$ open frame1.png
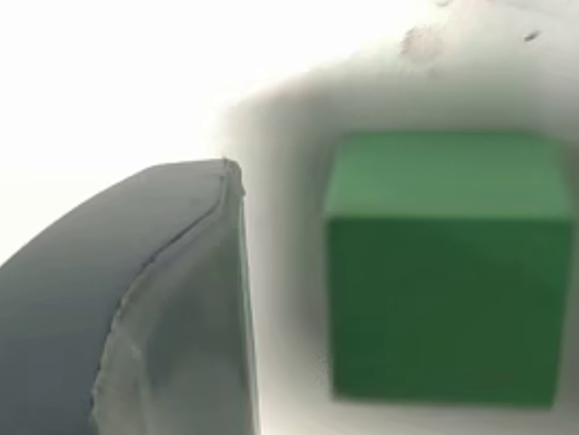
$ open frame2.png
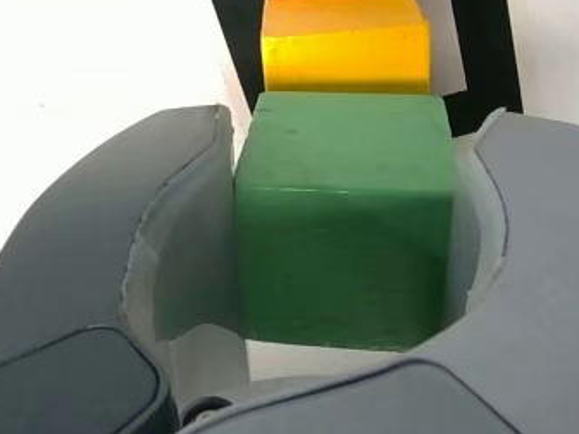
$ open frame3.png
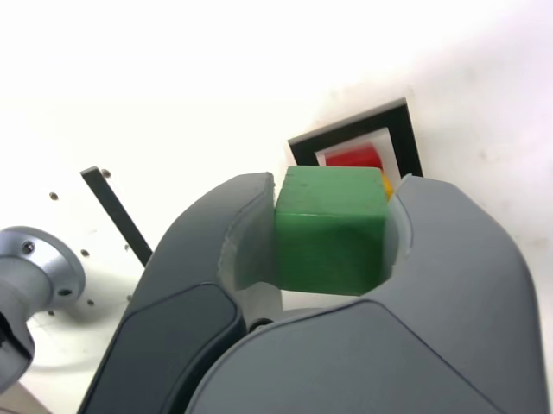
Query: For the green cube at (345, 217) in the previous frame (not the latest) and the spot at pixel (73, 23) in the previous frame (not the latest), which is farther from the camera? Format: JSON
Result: {"answer": "spot at pixel (73, 23) in the previous frame (not the latest)"}
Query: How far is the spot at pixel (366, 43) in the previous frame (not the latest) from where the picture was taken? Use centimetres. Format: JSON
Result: {"answer_cm": 15.5}
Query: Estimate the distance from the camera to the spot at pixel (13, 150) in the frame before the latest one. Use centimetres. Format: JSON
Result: {"answer_cm": 26.5}
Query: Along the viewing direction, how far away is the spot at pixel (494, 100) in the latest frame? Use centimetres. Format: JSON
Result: {"answer_cm": 25.5}
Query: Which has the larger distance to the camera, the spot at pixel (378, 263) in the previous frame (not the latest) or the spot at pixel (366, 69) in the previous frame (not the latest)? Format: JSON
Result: {"answer": "spot at pixel (366, 69) in the previous frame (not the latest)"}
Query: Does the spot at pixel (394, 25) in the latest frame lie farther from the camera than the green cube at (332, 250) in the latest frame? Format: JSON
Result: {"answer": true}
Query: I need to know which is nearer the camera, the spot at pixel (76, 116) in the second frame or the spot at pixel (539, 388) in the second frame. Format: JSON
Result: {"answer": "spot at pixel (539, 388) in the second frame"}
